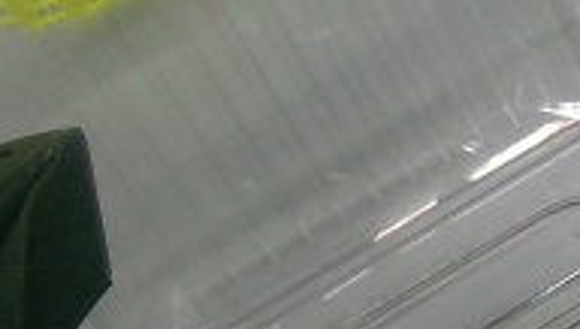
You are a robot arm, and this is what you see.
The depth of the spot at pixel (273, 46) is 163 mm.
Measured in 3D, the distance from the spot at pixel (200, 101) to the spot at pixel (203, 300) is 51 mm.
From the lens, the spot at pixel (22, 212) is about 77 mm away.
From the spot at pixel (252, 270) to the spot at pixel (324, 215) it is 23 mm.
